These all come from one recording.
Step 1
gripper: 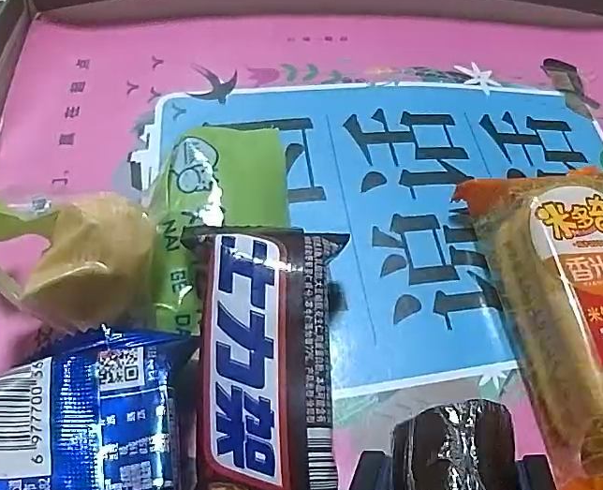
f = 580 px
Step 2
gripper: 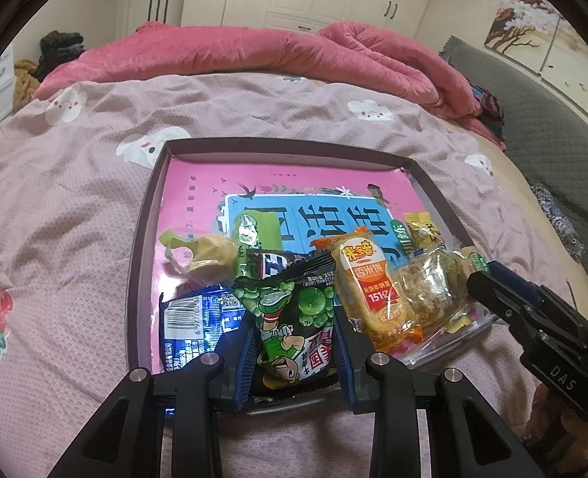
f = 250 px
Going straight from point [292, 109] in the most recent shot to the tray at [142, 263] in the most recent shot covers 28.6 centimetres.
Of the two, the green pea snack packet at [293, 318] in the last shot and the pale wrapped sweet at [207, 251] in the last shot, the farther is the pale wrapped sweet.
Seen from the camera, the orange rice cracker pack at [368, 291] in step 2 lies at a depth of 15.2 centimetres.
